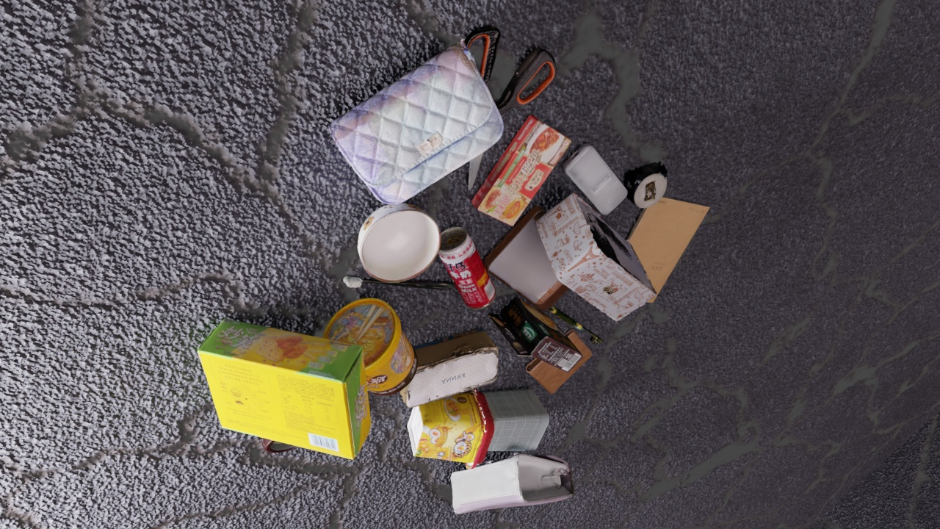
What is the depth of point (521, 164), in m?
0.957
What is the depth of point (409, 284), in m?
0.994
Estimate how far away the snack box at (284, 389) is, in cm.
91.5
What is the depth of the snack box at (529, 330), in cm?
111.3
